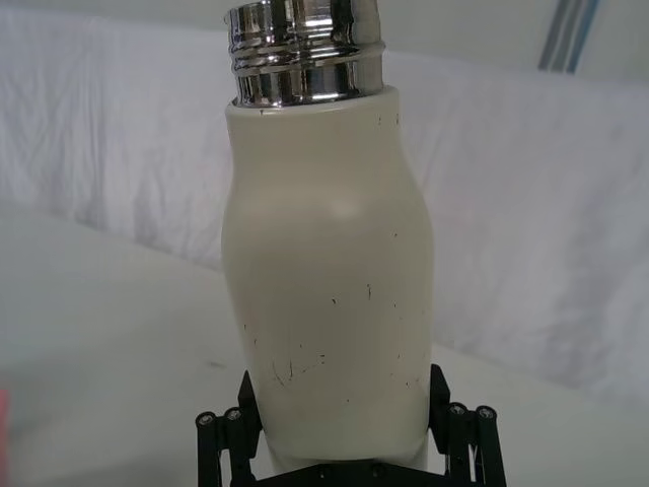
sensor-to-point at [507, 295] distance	19.1 inches
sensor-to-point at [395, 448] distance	5.6 inches
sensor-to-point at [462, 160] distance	18.0 inches
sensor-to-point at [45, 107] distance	26.2 inches
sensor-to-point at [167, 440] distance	11.7 inches
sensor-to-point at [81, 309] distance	17.0 inches
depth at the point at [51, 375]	13.4 inches
